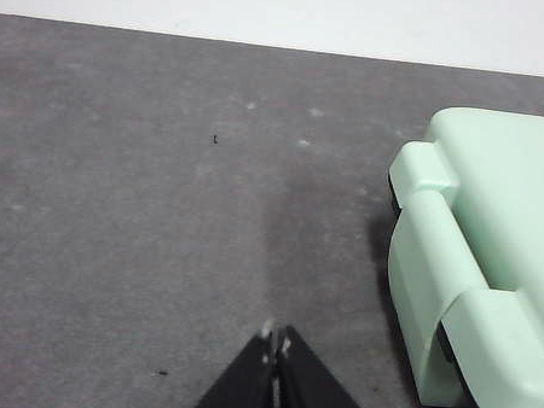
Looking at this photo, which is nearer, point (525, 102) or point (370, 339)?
point (370, 339)

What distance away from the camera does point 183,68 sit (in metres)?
0.584

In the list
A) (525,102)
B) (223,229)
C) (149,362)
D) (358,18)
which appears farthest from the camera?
(358,18)

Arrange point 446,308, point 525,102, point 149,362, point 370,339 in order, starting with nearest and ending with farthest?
point 446,308 < point 149,362 < point 370,339 < point 525,102

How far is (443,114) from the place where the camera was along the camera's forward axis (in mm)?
330

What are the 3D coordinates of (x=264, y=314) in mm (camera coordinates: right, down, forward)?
(-4, 58, 287)

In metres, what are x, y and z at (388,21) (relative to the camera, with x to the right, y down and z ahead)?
(0.141, -0.221, 0.668)

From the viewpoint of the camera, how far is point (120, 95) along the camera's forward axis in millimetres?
504

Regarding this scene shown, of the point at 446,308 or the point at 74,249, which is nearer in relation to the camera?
the point at 446,308

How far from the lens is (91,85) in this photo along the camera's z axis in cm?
51.5

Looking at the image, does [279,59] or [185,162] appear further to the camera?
[279,59]

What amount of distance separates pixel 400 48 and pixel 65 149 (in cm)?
44.5

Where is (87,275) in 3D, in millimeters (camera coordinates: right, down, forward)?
(-99, 39, 296)

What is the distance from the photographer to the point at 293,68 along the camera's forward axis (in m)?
0.628

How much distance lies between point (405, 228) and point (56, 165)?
24.7 centimetres

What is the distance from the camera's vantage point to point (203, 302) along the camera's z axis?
0.290m

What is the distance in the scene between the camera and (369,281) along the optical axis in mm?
320

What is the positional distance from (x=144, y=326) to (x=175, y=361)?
2.7cm

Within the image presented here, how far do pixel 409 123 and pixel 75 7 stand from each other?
0.417 metres

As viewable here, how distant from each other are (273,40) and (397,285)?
46.9 cm

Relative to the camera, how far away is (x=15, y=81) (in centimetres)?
49.9

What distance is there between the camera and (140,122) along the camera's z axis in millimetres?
462

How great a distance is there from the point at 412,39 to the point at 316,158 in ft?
1.045
